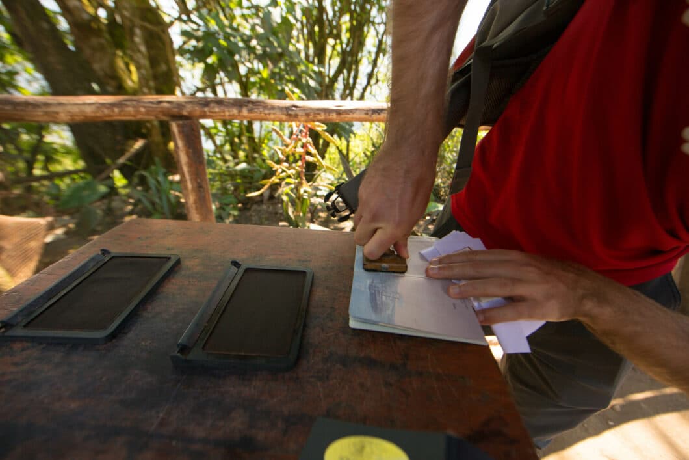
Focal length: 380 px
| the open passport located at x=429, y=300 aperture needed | 10.6 centimetres |
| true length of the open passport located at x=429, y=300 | 18.9 centimetres |
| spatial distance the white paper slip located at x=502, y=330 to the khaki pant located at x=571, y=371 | 22.0 centimetres |
